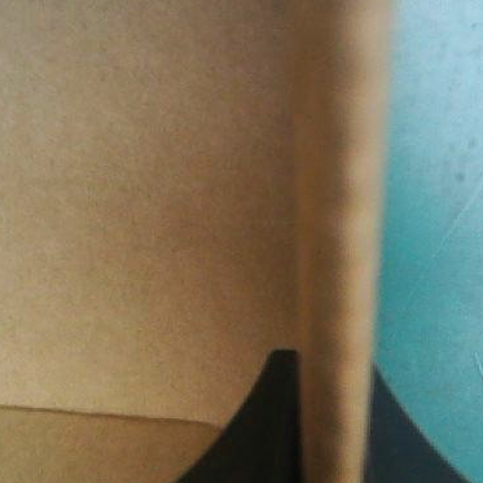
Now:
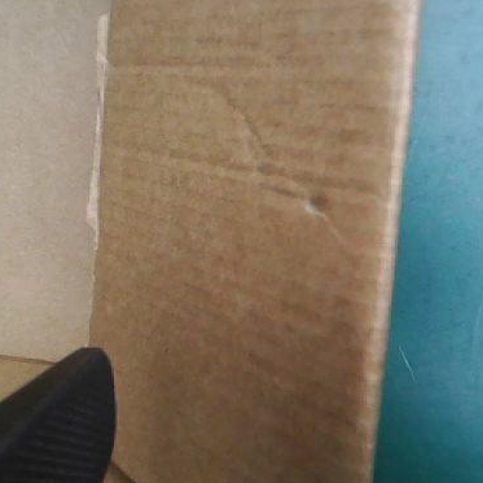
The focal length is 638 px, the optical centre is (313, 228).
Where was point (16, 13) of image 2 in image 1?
out of view
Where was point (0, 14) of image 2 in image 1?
out of view
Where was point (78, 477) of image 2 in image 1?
on the gripper
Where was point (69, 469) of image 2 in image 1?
on the gripper
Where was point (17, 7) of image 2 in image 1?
out of view
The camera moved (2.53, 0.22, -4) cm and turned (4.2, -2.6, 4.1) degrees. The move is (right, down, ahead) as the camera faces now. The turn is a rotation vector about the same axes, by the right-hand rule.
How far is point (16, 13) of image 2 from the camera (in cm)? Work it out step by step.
Match in image 1: out of view, so can't triangulate
Estimated depth ≈ 21.5 cm
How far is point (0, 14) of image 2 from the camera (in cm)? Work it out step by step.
Match in image 1: out of view, so can't triangulate
Estimated depth ≈ 21.5 cm
